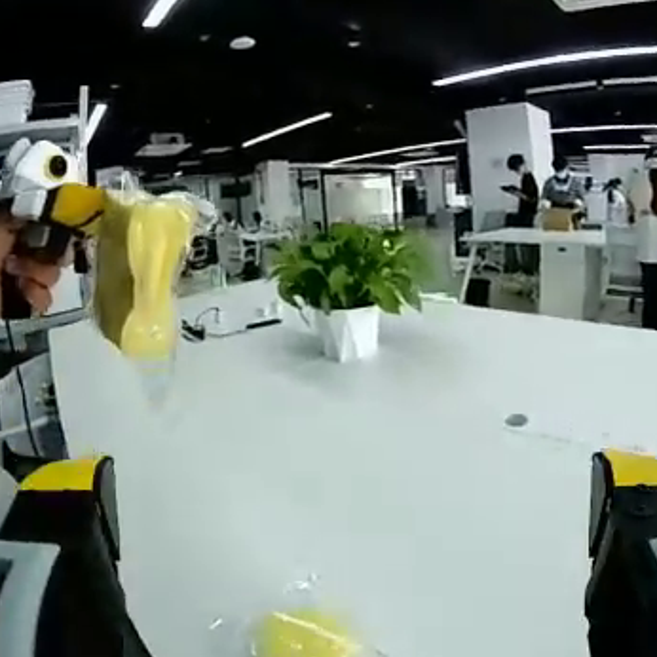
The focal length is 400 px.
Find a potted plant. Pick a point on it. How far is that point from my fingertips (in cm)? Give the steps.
Where the fingertips would meet: at (387, 448), depth ~ 12.8 cm
Potted plant: at (354, 272), depth ~ 84.8 cm
Forward = object depth - fingertip depth = 84.8 - 12.8 = 72.0 cm
Right of the fingertips ~ -1.2 cm
Down from the fingertips ~ -8.2 cm
Total distance = sqrt(forward**2 + right**2 + down**2) = sqrt(72.0**2 + (-1.2)**2 + (-8.2)**2) = 72.5 cm
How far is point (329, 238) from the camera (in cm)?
85.3
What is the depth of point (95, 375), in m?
0.886
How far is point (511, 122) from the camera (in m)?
5.116
